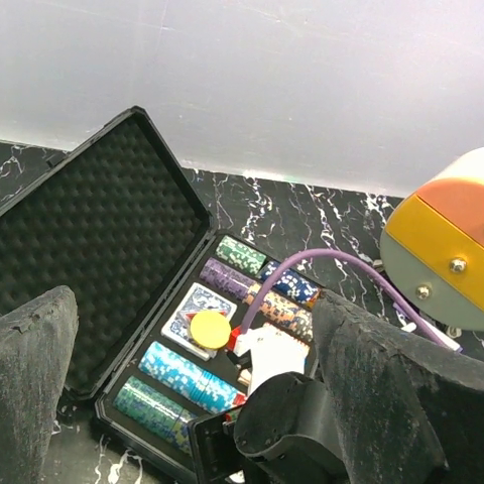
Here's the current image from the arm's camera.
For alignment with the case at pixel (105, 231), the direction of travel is left.
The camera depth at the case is 54.3 centimeters.
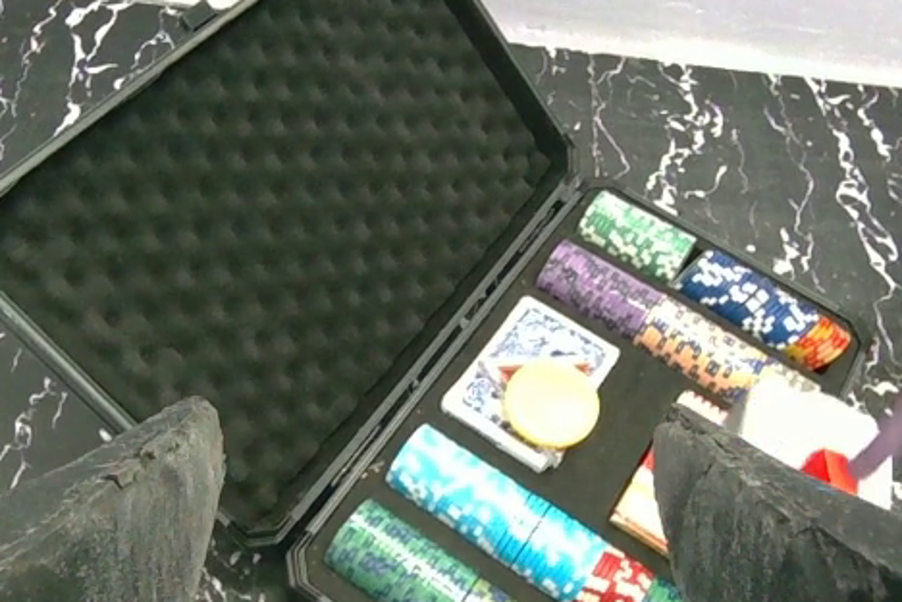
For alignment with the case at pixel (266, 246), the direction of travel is left.
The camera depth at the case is 44.3 centimeters.
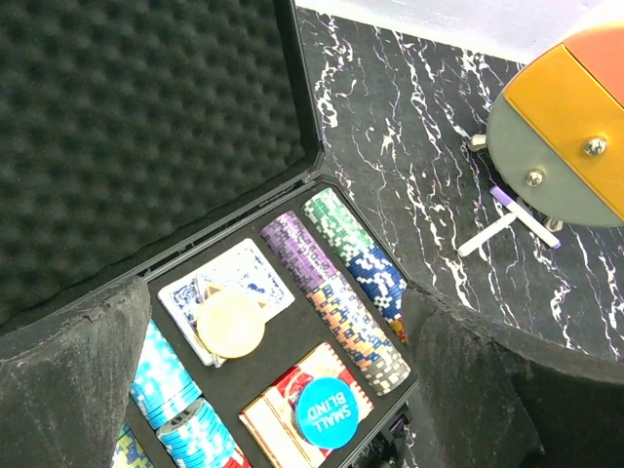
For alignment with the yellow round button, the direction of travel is left.
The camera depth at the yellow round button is 30.9 centimeters.
